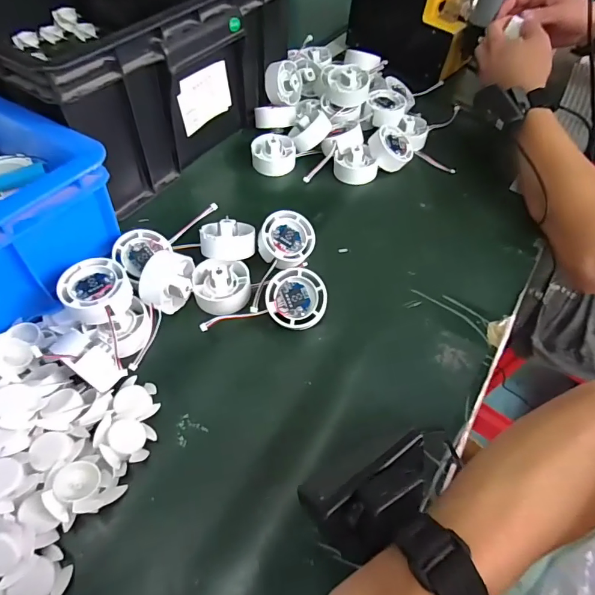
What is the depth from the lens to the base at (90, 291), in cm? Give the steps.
Edge pixels: (56, 291), (133, 291)
Actual span across the line of sight: about 6.6 cm
Span in pixels = 133 - 56 = 77 px
Focal length: about 420 px
Depth = focal length * actual span / span in pixels = 420 * 6.6 / 77 = 36.0 cm
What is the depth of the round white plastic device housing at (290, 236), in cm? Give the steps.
Edge pixels: (286, 210), (286, 268)
Actual span across the line of sight: about 6.0 cm
Span in pixels = 268 - 210 = 58 px
Depth = focal length * actual span / span in pixels = 420 * 6.0 / 58 = 43.4 cm
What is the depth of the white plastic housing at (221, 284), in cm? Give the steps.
Edge pixels: (192, 288), (251, 288)
Actual span across the line of sight: about 5.6 cm
Span in pixels = 251 - 192 = 59 px
Depth = focal length * actual span / span in pixels = 420 * 5.6 / 59 = 39.9 cm
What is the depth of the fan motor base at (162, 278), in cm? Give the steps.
Edge pixels: (177, 252), (156, 309)
Actual span across the line of sight: about 5.6 cm
Span in pixels = sqrt((177 - 156)^2 + (309 - 252)^2) = 61 px
Depth = focal length * actual span / span in pixels = 420 * 5.6 / 61 = 38.6 cm
